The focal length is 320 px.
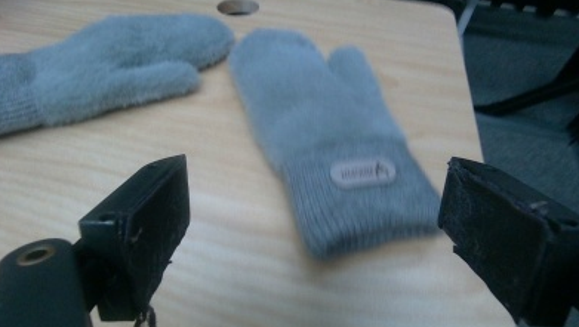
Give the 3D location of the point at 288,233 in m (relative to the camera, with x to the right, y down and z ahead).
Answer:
(-0.001, 0.040, 0.188)

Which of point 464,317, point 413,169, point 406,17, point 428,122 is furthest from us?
point 406,17

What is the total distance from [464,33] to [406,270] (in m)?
1.726

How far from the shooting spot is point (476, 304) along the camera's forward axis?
6.56 inches

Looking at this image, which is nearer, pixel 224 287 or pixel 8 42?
pixel 224 287

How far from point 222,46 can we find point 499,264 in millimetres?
273

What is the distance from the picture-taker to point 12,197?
0.194 metres

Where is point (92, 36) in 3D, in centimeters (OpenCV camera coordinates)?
(-15.9, -10.3, 25.3)

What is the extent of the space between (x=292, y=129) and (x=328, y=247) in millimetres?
79

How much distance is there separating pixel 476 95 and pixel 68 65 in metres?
1.340

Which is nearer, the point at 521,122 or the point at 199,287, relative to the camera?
the point at 199,287

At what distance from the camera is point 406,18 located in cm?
37.6

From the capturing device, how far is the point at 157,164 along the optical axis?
0.282ft

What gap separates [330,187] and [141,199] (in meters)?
0.116

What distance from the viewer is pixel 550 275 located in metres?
0.064

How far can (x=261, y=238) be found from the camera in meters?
0.185

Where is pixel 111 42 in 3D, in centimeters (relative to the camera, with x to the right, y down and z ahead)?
(-14.1, -9.6, 24.9)

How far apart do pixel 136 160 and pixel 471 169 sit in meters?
0.202

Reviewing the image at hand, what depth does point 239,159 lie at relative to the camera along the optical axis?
0.223 metres

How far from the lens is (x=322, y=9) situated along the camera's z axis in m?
0.383

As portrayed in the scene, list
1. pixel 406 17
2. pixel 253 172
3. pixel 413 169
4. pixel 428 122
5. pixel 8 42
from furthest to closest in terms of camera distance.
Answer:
pixel 406 17 → pixel 8 42 → pixel 428 122 → pixel 253 172 → pixel 413 169

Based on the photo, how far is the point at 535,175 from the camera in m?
0.996

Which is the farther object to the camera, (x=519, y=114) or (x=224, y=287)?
(x=519, y=114)
